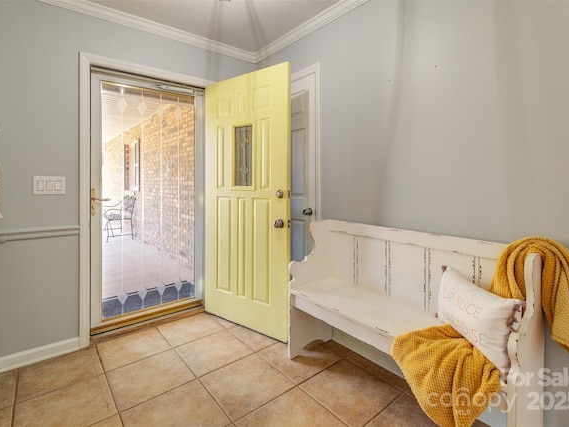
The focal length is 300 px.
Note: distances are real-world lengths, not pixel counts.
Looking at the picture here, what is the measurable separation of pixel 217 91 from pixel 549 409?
9.18ft

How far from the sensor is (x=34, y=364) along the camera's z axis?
192 centimetres

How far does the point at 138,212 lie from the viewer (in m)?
2.48

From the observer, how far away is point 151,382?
172cm

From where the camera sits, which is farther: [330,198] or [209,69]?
[209,69]

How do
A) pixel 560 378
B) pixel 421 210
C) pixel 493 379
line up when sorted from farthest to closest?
pixel 421 210 → pixel 560 378 → pixel 493 379

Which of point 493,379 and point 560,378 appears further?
point 560,378

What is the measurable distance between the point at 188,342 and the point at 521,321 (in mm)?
1975

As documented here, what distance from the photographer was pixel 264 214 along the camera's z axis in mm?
2222

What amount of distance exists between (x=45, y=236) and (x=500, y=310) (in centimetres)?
256

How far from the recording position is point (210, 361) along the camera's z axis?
1931 millimetres

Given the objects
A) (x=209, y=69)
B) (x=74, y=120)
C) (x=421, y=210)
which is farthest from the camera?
(x=209, y=69)

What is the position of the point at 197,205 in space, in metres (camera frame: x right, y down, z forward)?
(-0.78, -0.07, 2.67)

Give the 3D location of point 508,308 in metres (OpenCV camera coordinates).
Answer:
(0.82, 0.35, 1.09)

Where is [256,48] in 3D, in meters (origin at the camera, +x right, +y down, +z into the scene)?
(-0.26, -1.55, 2.80)

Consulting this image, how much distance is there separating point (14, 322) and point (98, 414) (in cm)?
95

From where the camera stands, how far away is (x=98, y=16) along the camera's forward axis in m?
2.12

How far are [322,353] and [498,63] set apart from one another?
1.94 m

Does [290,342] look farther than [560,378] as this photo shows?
Yes

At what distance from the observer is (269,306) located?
2226mm

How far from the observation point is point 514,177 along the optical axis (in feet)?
4.47

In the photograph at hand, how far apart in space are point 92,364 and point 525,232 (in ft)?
8.36

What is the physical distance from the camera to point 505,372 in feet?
3.46
